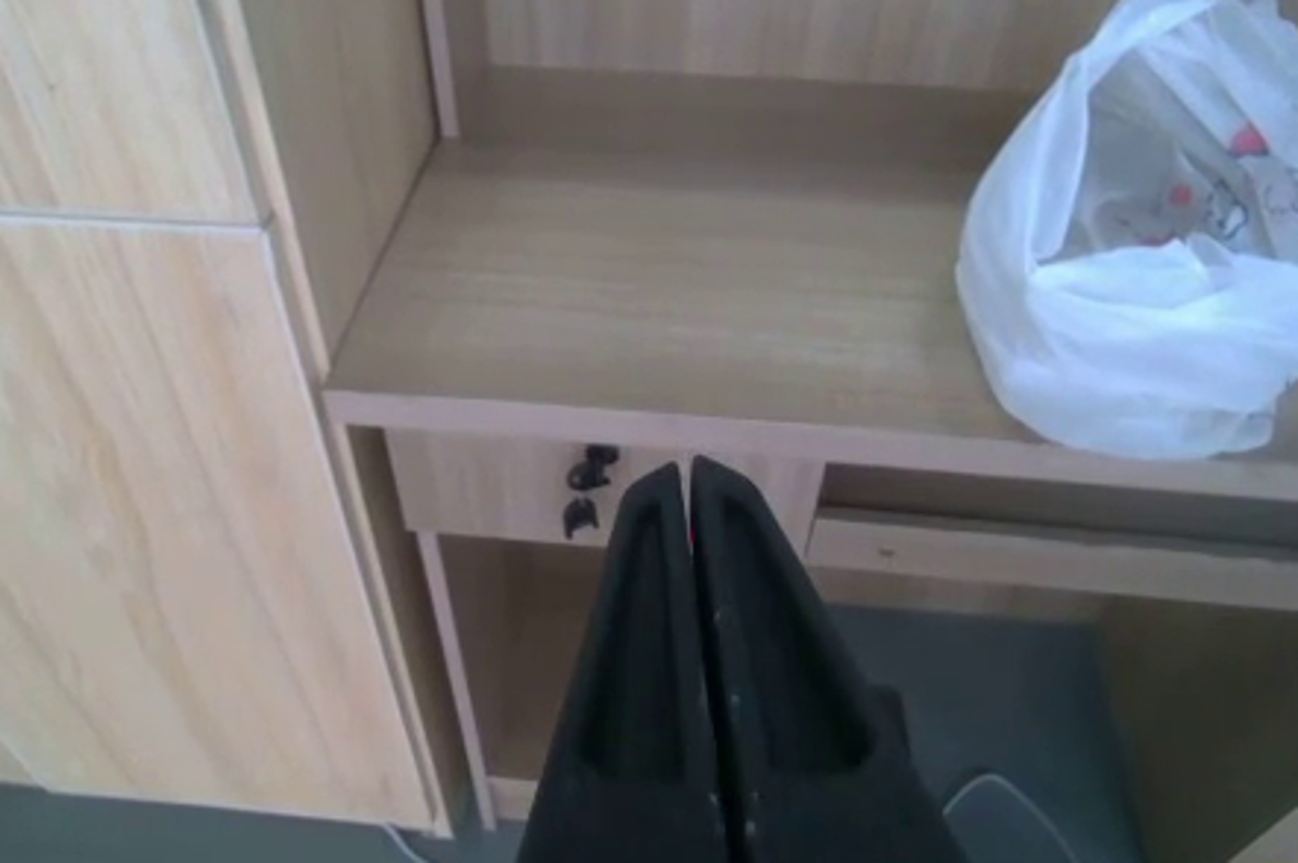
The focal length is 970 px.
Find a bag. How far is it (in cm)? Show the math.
Position in the image: (1123, 344)
Endpoints: (1048, 91), (1288, 384)
Size in pixels = √((1288 − 1048)² + (384 − 91)²) = 379 px
Actual size ≈ 22.2 cm
Depth = focal length × actual size ÷ size in pixels = 970 × 22.2 ÷ 379 = 56.8 cm
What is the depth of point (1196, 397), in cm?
53.8
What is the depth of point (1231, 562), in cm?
64.4
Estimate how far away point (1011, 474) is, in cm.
57.6
